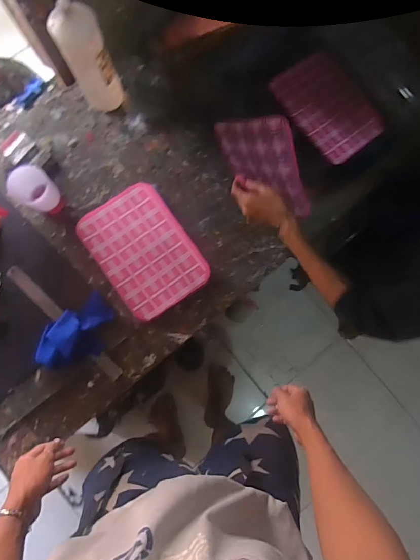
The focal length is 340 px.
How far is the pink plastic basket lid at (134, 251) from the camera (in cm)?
76.7
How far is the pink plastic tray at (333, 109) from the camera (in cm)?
89.3
